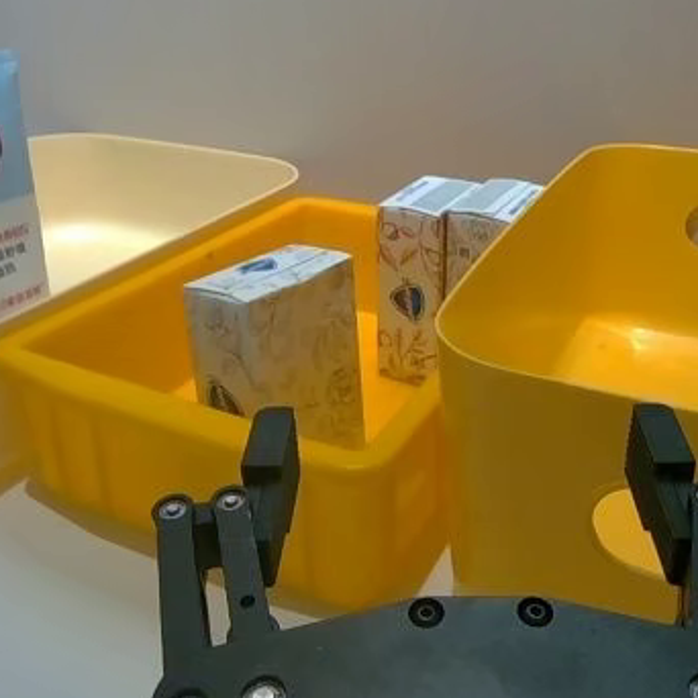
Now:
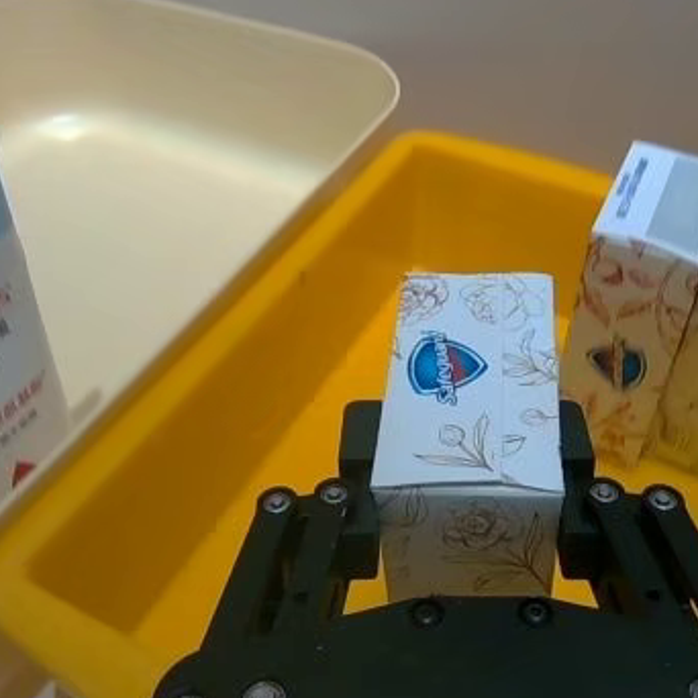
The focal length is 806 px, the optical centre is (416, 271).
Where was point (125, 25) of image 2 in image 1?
[123, 157]
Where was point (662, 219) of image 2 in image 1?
[423, 199]
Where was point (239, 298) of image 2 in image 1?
[167, 258]
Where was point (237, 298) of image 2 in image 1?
[165, 257]
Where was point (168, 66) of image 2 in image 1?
[150, 183]
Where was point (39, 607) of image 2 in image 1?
[25, 354]
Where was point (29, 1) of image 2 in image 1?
[58, 143]
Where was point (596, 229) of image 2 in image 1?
[380, 204]
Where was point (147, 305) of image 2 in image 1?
hidden
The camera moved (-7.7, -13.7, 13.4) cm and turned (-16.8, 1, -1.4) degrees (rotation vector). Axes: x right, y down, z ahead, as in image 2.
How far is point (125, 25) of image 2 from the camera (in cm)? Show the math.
Same point in image 1: (123, 157)
Lens distortion: small
With the camera's turn undone = (123, 157) rotated by (16.8, -1, 1.4) degrees = (85, -112)
Disparity in y = -112 − 25 = -137 px
Pixels from centre = -112 − 271 = -383 px
Depth = (focal length × move down − pixels from centre × move ahead) ÷ disparity = (806 × (-13.7) − (-383) × 13.4) ÷ (-137) = (-11042.2 − (-5132.2)) ÷ (-137) = -5910 ÷ (-137) = 43.1 cm
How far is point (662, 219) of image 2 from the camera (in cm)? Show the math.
Same point in image 1: (423, 199)
Lens distortion: small
With the camera's turn undone = (423, 199) rotated by (16.8, -1, 1.4) degrees = (414, -53)
Disparity in y = -53 − 219 = -272 px
Pixels from centre = -53 − 271 = -324 px
Depth = (focal length × move down − pixels from centre × move ahead) ÷ disparity = (806 × (-13.7) − (-324) × 13.4) ÷ (-272) = (-11042.2 − (-4341.6)) ÷ (-272) = -6700.6 ÷ (-272) = 24.6 cm
